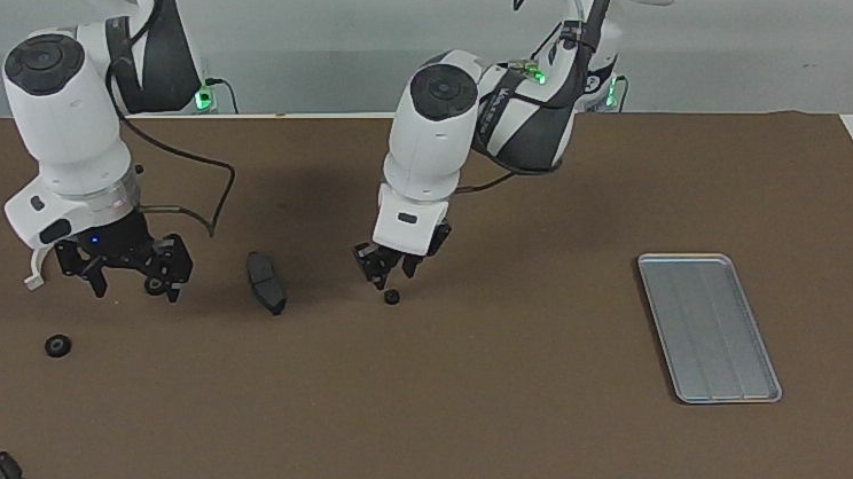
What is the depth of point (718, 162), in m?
1.19
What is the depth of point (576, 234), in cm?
110.2
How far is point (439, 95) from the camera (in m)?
0.70
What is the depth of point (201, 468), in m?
0.88
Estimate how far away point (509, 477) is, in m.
0.88
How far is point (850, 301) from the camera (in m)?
1.04
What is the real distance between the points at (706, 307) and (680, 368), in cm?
11.9
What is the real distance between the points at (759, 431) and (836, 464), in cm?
9.7
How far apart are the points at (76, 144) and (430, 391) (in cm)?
53.9
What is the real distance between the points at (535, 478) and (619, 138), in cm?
62.7
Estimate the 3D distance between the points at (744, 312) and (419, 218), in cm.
55.2
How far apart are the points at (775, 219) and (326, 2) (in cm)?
115.6
